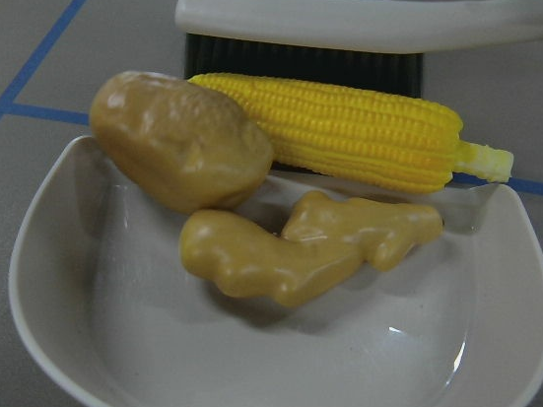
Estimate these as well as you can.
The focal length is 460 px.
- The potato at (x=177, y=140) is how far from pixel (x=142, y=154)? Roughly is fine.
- approx 2 cm
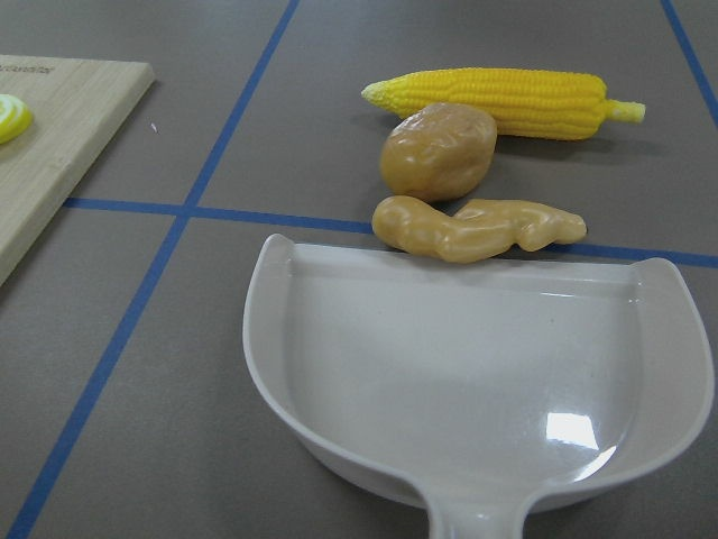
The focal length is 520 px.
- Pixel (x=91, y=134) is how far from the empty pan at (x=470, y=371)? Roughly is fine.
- approx 34 cm
